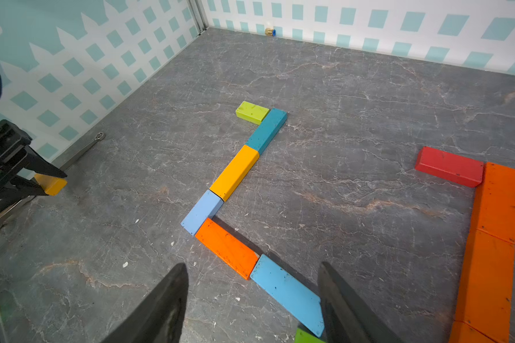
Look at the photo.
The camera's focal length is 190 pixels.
**Question:** Tell me the distance between the camera and the light blue block located at [286, 292].
[A] 21.1 cm [B] 13.3 cm [C] 8.4 cm
**Answer:** A

**Question:** how far sideways is the light blue block located at [286, 292] from the tool tip
[A] left by 3.5 cm [B] right by 3.5 cm
**Answer:** B

**Question:** To line the tool tip up with the light blue block located at [286, 292], do you move up or down in the image?
[A] down [B] up
**Answer:** A

